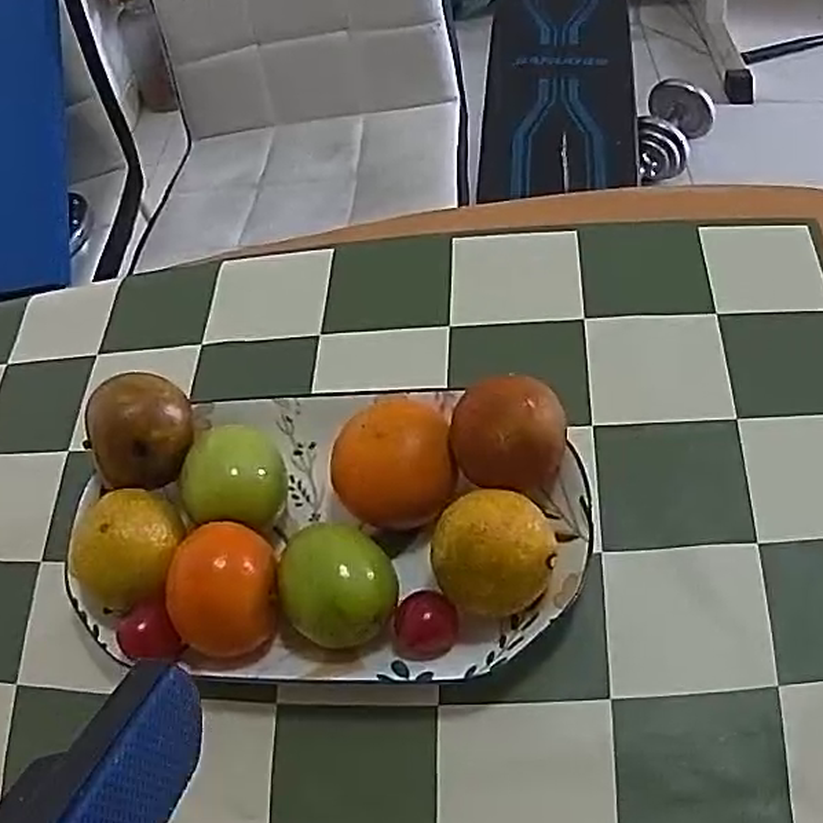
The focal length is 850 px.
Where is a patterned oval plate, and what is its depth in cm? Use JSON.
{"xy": [306, 424], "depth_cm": 45.1}
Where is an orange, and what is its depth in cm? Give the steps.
Position in the image: (390, 456)
Opposite edges: (383, 398), (399, 529)
Size in the image = sqrt((399 - 383)^2 + (529 - 398)^2) = 132 px
Real size ≈ 6.4 cm
Depth = focal length * real size / size in the image = 850 * 6.4 / 132 = 41.2 cm
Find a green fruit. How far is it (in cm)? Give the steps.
Position in the image: (336, 580)
Opposite edges: (338, 523), (338, 648)
Size in the image = 648 - 523 = 125 px
Real size ≈ 5.7 cm
Depth = focal length * real size / size in the image = 850 * 5.7 / 125 = 38.8 cm
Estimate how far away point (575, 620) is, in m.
0.403
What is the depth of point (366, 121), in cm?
110.9
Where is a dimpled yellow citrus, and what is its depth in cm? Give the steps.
Position in the image: (489, 537)
Opposite edges: (493, 489), (493, 617)
Size in the image = 617 - 489 = 128 px
Real size ≈ 5.6 cm
Depth = focal length * real size / size in the image = 850 * 5.6 / 128 = 37.2 cm
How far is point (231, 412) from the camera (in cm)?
45.2
